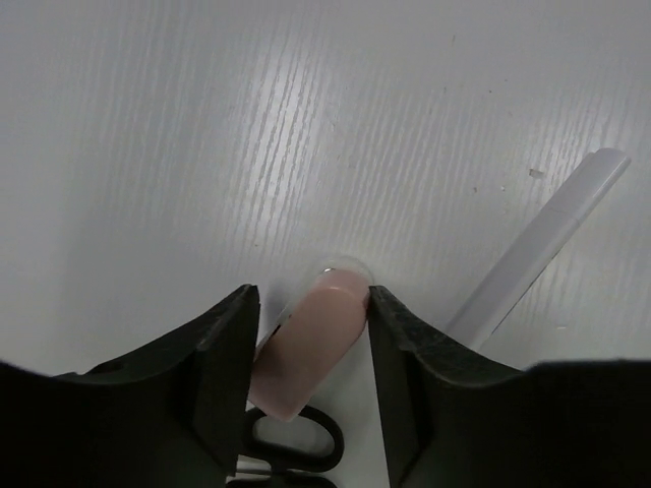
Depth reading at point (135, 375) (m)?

0.067 metres

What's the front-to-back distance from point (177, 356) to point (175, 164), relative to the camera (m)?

0.082 metres

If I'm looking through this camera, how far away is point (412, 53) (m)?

0.154 metres

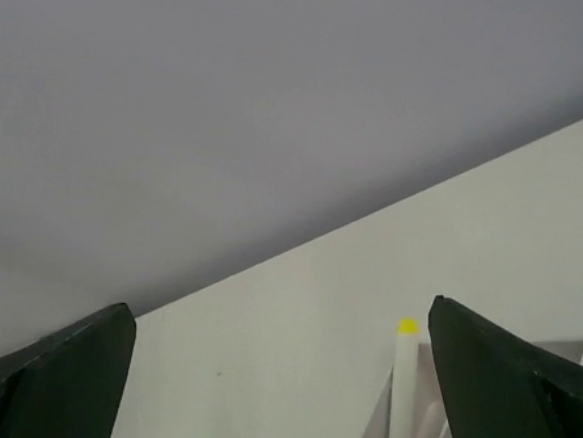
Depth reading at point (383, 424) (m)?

0.260 metres

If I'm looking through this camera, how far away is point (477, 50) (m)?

0.412 metres

